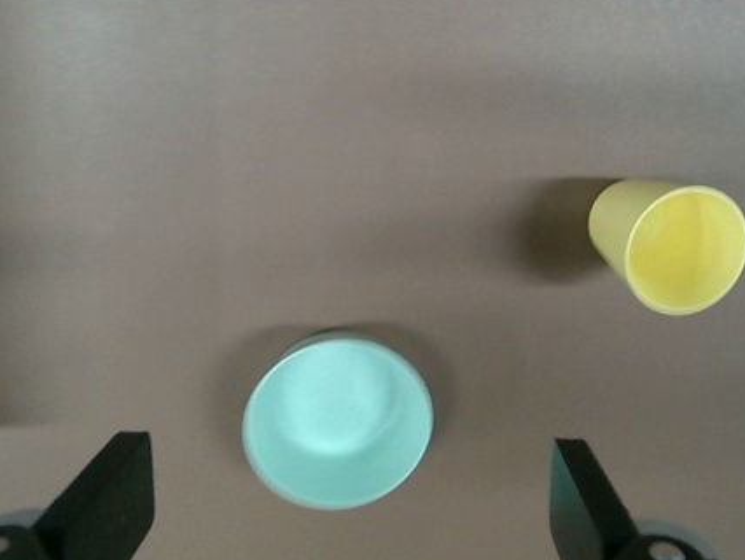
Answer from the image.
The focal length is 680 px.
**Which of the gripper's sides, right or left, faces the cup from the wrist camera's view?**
right

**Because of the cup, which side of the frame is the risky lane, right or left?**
right

